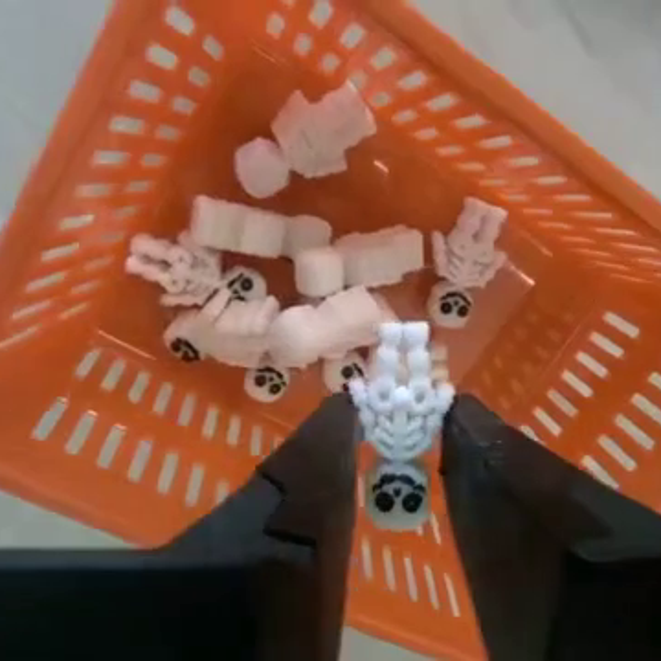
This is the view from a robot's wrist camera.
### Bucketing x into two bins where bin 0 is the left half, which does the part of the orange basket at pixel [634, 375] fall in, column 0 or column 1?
Column 1.

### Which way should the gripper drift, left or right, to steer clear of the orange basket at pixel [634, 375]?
Left.

